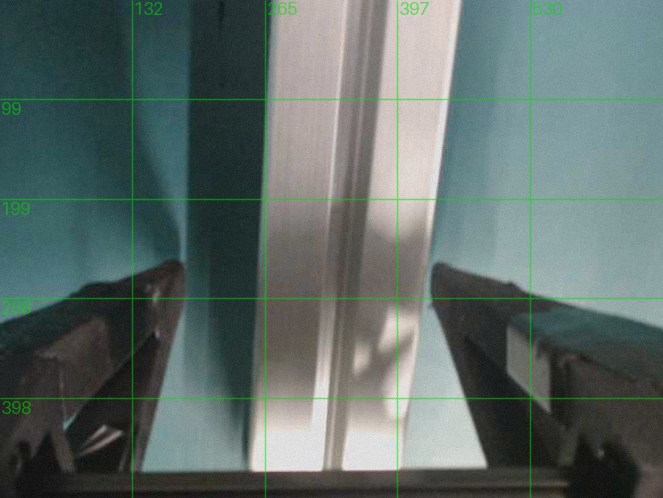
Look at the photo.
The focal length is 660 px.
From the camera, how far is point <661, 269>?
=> 15.9 cm
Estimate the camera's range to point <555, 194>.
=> 15.4 cm
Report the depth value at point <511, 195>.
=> 15.3 cm
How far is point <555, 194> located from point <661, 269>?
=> 3.3 cm
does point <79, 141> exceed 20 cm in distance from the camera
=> no
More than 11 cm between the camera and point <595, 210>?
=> yes
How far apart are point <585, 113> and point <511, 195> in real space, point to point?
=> 2.4 cm
